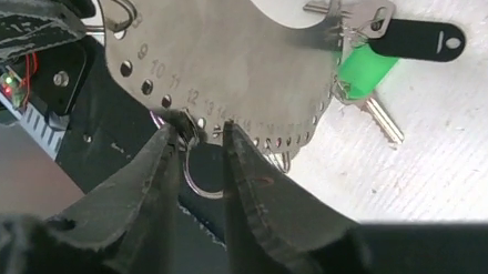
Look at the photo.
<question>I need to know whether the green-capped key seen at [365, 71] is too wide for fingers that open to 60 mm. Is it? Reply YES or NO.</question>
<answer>NO</answer>
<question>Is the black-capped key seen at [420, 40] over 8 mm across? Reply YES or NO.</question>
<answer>YES</answer>
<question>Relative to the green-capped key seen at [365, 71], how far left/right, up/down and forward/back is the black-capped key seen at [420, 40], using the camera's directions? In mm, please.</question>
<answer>25 mm right; 16 mm up; 15 mm back</answer>
